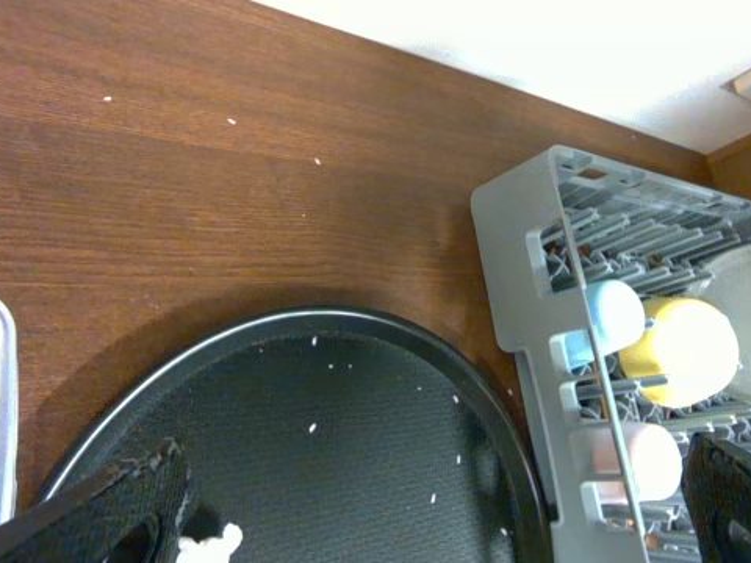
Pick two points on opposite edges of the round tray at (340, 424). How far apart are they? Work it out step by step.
Real size ≈ 30.5 cm
Edge pixels: (85, 435), (515, 435)
Size in the image = 515 − 85 = 430 px
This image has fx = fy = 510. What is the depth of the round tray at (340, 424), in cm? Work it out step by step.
Distance = focal length × real size / size in the image = 510 × 30.5 / 430 = 36.2 cm
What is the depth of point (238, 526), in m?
0.304
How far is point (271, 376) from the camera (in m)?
0.342
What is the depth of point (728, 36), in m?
0.606
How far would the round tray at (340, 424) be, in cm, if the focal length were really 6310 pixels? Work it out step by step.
Distance = focal length × real size / size in the image = 6310 × 30.5 / 430 = 447.6 cm
